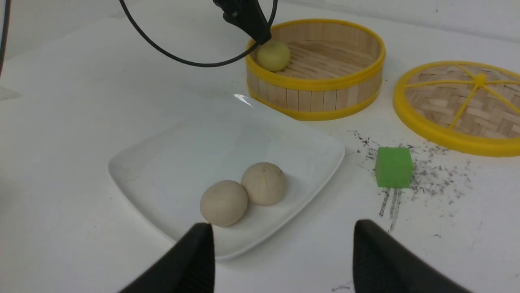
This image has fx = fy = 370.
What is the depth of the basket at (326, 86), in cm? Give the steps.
True size ≈ 20.2 cm
Edge pixels: (247, 69), (382, 69)
Apparent size = 382 − 247 = 135 px
Depth = focal length × true size ÷ apparent size = 370 × 20.2 ÷ 135 = 55.4 cm
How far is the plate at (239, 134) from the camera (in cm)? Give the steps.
True size ≈ 23.5 cm
Edge pixels: (151, 224), (299, 122)
Apparent size = √((299 − 151)² + (224 − 122)²) = 180 px
Depth = focal length × true size ÷ apparent size = 370 × 23.5 ÷ 180 = 48.3 cm
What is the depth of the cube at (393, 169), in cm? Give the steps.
True size ≈ 4.7 cm
Edge pixels: (393, 187), (395, 147)
Apparent size = √((395 − 393)² + (187 − 147)²) = 40 px
Depth = focal length × true size ÷ apparent size = 370 × 4.7 ÷ 40 = 43.5 cm
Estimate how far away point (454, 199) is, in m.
0.418
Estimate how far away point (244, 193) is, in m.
0.399
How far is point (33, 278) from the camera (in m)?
0.373
